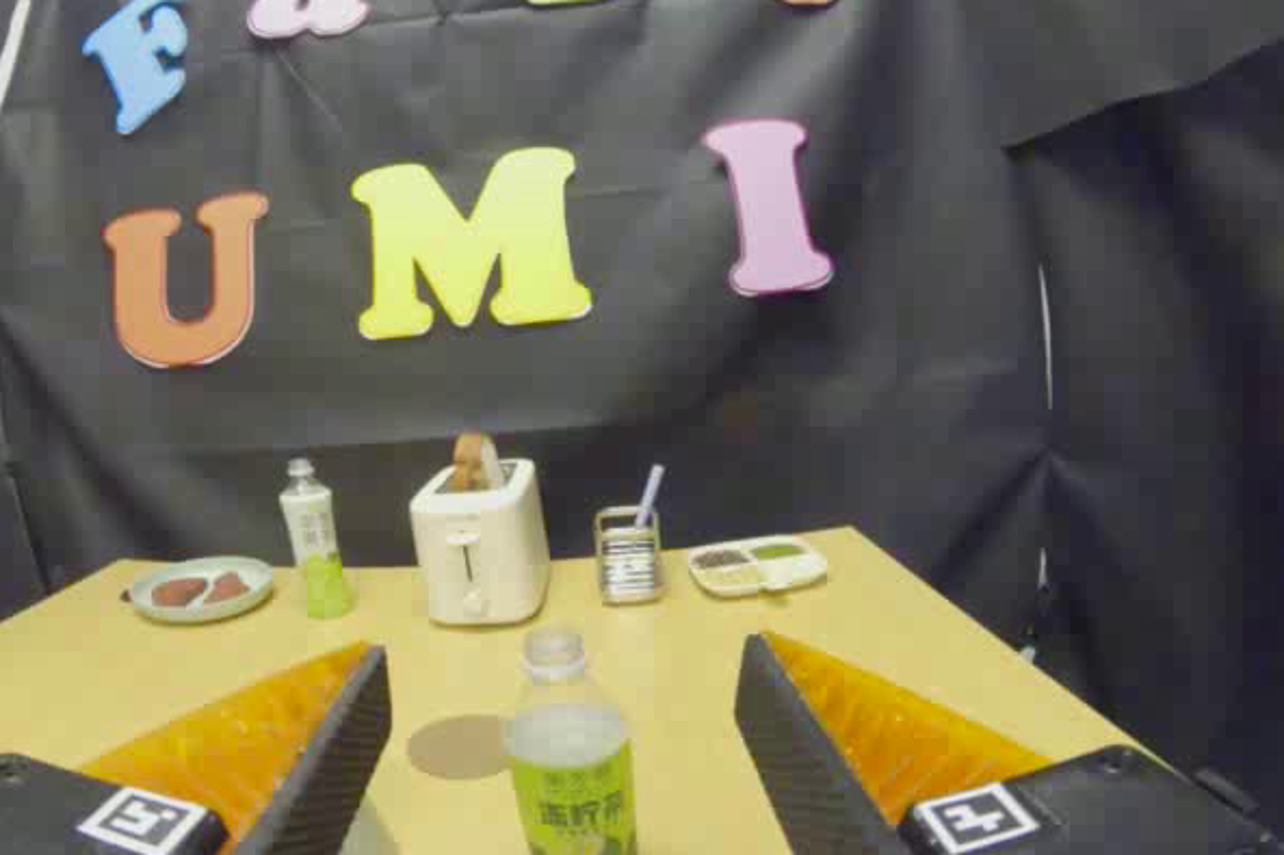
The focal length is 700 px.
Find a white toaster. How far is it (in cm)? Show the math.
Pixel: (479, 546)
Edge pixels: (419, 554), (543, 537)
Apparent span = sqrt((543 - 419)^2 + (554 - 537)^2) = 125 px
Actual span: about 13.0 cm
Distance = focal length * actual span / apparent span = 700 * 13.0 / 125 = 72.8 cm
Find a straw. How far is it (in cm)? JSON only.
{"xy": [650, 494], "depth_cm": 82.8}
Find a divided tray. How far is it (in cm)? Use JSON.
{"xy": [756, 568], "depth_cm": 75.6}
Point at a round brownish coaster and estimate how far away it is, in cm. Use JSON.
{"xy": [460, 747], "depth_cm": 45.1}
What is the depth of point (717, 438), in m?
0.973
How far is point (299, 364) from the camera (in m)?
0.982
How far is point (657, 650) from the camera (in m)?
0.604
